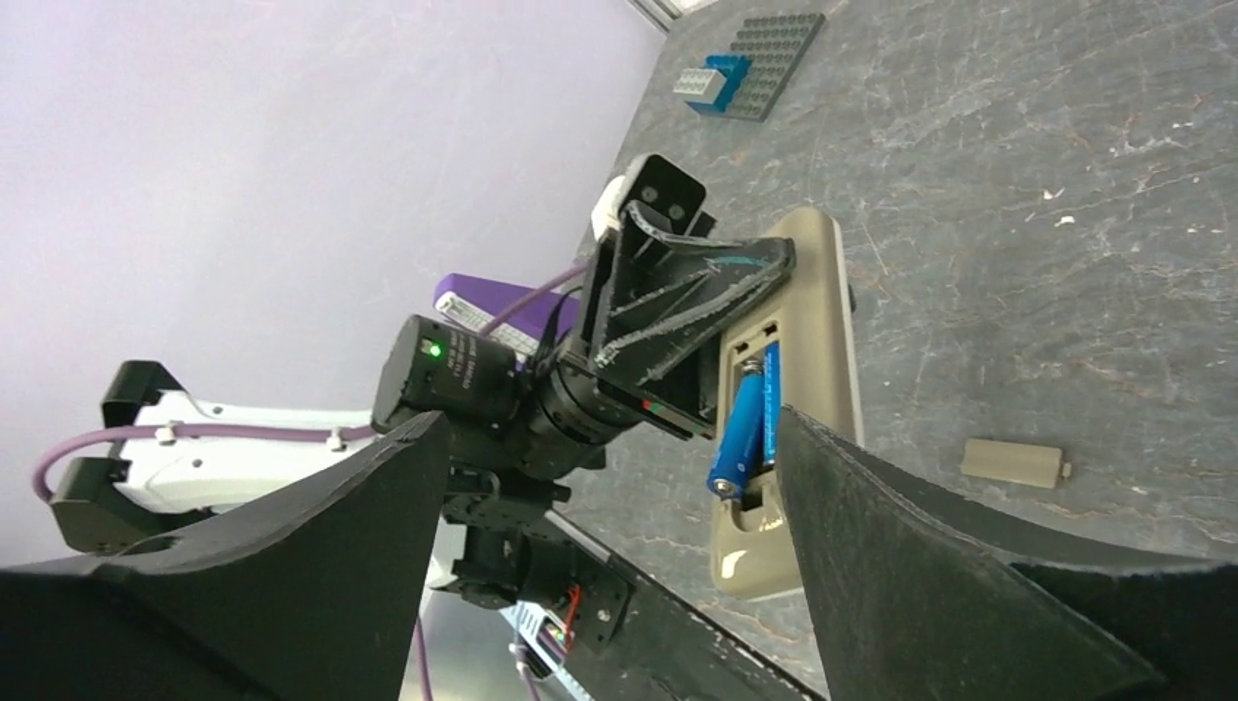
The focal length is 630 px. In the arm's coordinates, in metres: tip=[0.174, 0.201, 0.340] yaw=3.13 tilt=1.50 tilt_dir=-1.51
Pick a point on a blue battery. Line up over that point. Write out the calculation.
Blue battery: pixel (740, 434)
Where the gripper would land: (733, 475)
Offset right in the picture ≈ 0.002 m
Offset up in the picture ≈ 0.013 m
Picture right, in the arm's axes = (cos(yaw), sin(yaw)) = (cos(3.13), sin(3.13)) = (-1.000, 0.012)
Picture up, in the arm's axes = (-sin(yaw), cos(yaw)) = (-0.012, -1.000)
Move = offset right * picture right + offset up * picture up = 0.002 * (-1.000, 0.012) + 0.013 * (-0.012, -1.000) = (-0.002, -0.013) m
New position = tip + move = (0.174, 0.201) + (-0.002, -0.013) = (0.172, 0.188) m
Distance to move = sqrt((-0.002)^2 + (-0.013)^2) = 0.013 m
Already lined up (within 0.02 m)? 0.013 < 0.02, so yes
